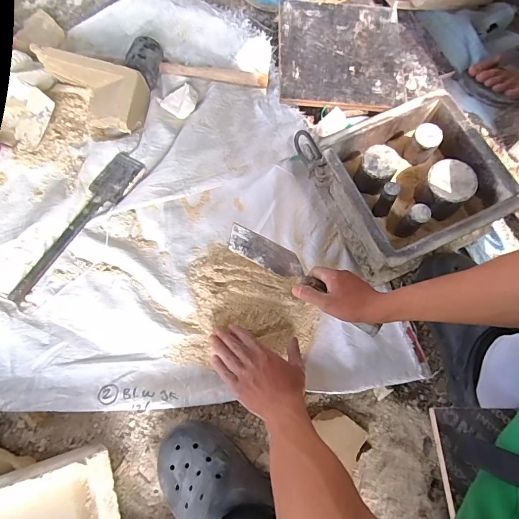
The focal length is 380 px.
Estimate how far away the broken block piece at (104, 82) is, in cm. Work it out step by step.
Endpoints: (38, 60), (149, 89)
True span ≈ 21.6 cm
Span in the image = √((149 − 38)² + (89 − 60)²) = 115 px
Distance from the camera = focal length × true span ÷ span in the image = 380 × 21.6 ÷ 115 = 71.4 cm
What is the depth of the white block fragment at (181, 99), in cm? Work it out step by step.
Endpoints: (169, 113), (195, 90)
True span ≈ 6.9 cm
Span in the image = √((195 − 169)² + (113 − 90)²) = 35 px
Distance from the camera = focal length × true span ÷ span in the image = 380 × 6.9 ÷ 35 = 74.9 cm
